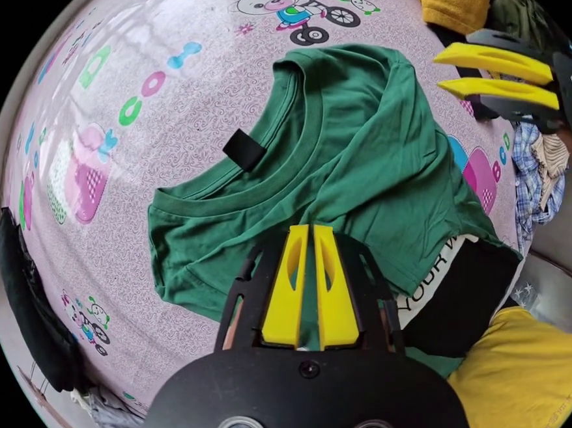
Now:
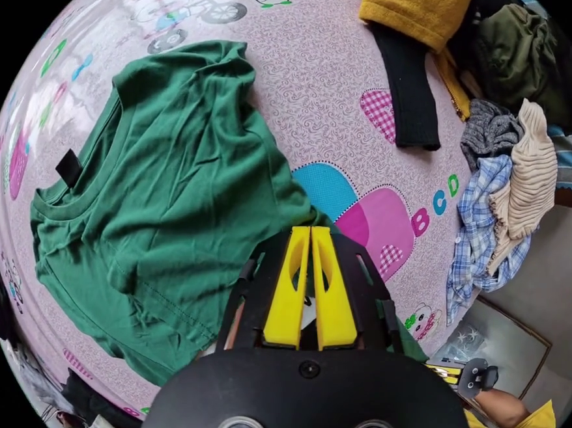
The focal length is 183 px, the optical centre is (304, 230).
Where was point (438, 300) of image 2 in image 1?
[512, 234]
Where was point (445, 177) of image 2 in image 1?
[502, 136]
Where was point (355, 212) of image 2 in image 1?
[468, 168]
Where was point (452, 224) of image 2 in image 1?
[511, 171]
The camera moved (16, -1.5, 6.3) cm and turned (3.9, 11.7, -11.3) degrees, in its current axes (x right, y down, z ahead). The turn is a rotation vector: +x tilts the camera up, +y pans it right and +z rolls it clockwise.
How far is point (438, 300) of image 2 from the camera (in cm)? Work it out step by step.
In image 1: (512, 234)
Lens distortion: too large to triangulate
Depth ≈ 27.7 cm
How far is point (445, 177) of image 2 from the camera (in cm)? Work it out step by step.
In image 1: (502, 136)
Lens distortion: too large to triangulate
Depth ≈ 22.7 cm
